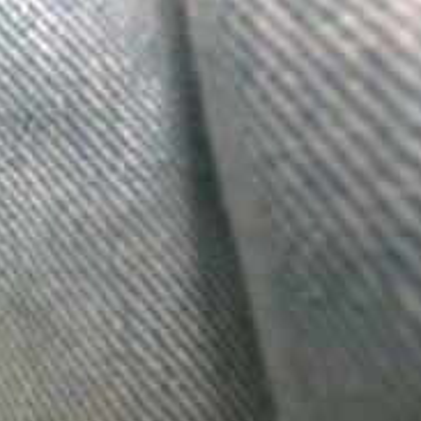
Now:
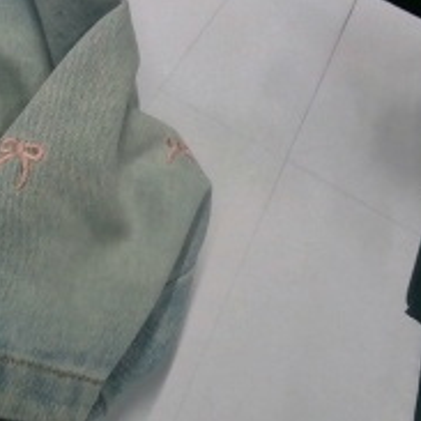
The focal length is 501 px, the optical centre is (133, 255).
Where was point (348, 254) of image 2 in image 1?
out of view
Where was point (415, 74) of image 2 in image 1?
out of view
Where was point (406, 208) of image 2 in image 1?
out of view
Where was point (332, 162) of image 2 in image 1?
out of view
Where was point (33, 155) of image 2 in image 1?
out of view
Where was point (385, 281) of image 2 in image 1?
out of view
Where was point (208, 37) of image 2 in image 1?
out of view
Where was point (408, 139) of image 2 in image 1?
out of view
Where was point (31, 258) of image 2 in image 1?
out of view
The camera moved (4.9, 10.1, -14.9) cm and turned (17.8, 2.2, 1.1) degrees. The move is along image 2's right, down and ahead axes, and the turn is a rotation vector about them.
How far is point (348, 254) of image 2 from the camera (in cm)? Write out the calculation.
Same point in image 1: out of view, so can't triangulate
Depth ≈ 28.9 cm
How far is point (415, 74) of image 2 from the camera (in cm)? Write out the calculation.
Same point in image 1: out of view, so can't triangulate
Depth ≈ 39.7 cm
